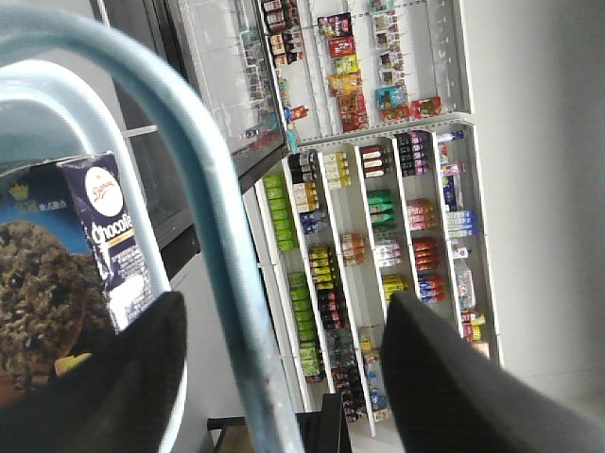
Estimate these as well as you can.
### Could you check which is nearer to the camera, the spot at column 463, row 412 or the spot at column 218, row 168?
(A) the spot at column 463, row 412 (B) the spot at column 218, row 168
(A)

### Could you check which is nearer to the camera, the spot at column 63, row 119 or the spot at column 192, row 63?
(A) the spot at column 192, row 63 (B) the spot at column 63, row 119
(B)

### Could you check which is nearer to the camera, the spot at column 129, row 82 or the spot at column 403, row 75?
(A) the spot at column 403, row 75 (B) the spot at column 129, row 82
(B)

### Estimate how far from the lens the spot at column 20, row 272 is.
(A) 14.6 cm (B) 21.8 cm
(B)

